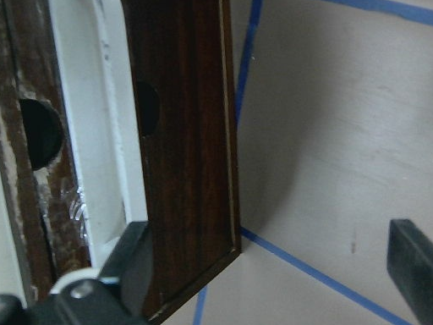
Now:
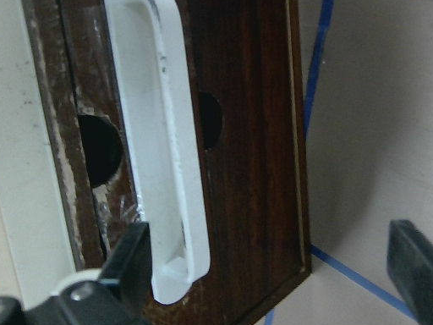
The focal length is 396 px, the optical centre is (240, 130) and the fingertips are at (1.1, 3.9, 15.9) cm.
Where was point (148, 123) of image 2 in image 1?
[89, 109]
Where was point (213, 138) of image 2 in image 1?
[151, 125]
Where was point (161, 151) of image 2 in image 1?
[102, 136]
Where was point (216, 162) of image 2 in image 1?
[153, 149]
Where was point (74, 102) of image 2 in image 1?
[16, 86]
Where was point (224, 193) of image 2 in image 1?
[161, 177]
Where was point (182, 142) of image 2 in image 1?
[124, 127]
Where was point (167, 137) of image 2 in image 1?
[108, 122]
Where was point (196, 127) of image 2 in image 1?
[137, 113]
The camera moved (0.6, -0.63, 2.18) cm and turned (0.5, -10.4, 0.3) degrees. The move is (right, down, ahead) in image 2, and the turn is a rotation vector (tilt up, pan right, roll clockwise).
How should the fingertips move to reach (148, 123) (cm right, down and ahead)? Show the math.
In image 1: (89, 109)
Lens distortion: small
Without the rotation = (89, 109) rotated by (-0.5, 10.4, -0.3) degrees = (167, 114)
Shift in x = 167 − 148 = 19 px
Pixels from centre = 167 − 240 = -73 px
Depth = (focal length × move right − pixels from centre × move ahead) ÷ shift = (396 × 0.6 − (-73) × 2.18) ÷ 19 = (237.6 − (-159.14)) ÷ 19 = 396.74 ÷ 19 = 20.9 cm
Right of the camera = (x − centre x) × depth ÷ focal length = (148 − 240) × 20.9 ÷ 396 = -4.9 cm
Down from the camera = (y − centre y) × depth ÷ focal length = (123 − 130) × 20.9 ÷ 396 = -0.4 cm
From the fingertips = (right, down, depth) − fingertips = (-4.9, -0.4, 20.9) − (1.1, 3.9, 15.9) = (-6.0, -4.3, 5.0) cm
Between the fingers? no
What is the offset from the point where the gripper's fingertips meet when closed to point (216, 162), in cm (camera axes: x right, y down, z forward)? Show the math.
In image 1: (153, 149)
Lens distortion: small
Without the rotation = (153, 149) rotated by (-0.5, 10.4, -0.3) degrees = (226, 152)
Shift in x = 226 − 216 = 10 px
Pixels from centre = 226 − 240 = -14 px
Depth = (focal length × move right − pixels from centre × move ahead) ÷ shift = (396 × 0.6 − (-14) × 2.18) ÷ 10 = (237.6 − (-30.52)) ÷ 10 = 268.12 ÷ 10 = 26.8 cm
Right of the camera = (x − centre x) × depth ÷ focal length = (216 − 240) × 26.8 ÷ 396 = -1.6 cm
Down from the camera = (y − centre y) × depth ÷ focal length = (162 − 130) × 26.8 ÷ 396 = 2.2 cm
From the fingertips = (right, down, depth) − fingertips = (-1.6, 2.2, 26.8) − (1.1, 3.9, 15.9) = (-2.7, -1.7, 10.9) cm
Between the fingers? no
